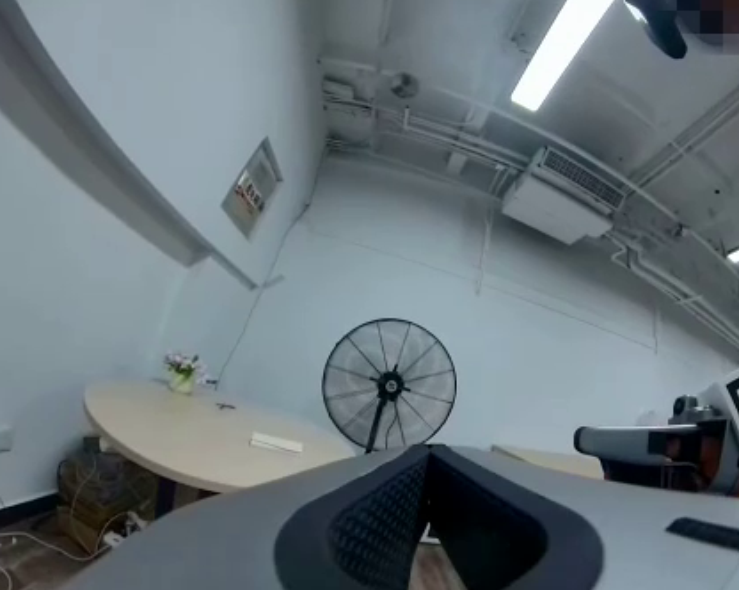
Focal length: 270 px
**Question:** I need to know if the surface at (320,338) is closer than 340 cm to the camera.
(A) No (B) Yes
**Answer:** (B) Yes

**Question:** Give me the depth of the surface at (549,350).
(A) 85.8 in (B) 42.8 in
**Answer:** (A) 85.8 in

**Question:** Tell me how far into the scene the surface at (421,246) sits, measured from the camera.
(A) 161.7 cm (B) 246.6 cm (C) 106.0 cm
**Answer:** (B) 246.6 cm

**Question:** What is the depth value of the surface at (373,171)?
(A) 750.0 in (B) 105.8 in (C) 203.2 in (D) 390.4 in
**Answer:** (B) 105.8 in

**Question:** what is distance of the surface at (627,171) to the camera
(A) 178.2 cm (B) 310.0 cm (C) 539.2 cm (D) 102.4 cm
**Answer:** (A) 178.2 cm

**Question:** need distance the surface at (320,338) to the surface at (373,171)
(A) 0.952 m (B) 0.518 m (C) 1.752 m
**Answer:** (C) 1.752 m

